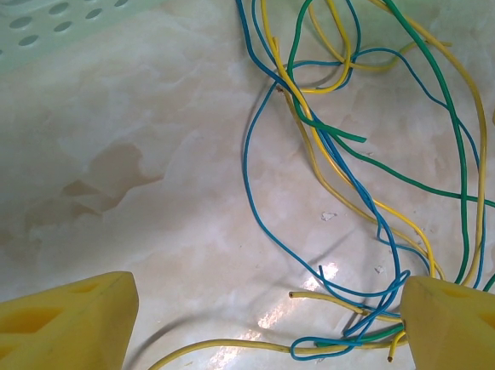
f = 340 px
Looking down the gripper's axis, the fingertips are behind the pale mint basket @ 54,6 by 7.3 centimeters.
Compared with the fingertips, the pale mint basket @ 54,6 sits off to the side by 8.4 centimeters left.
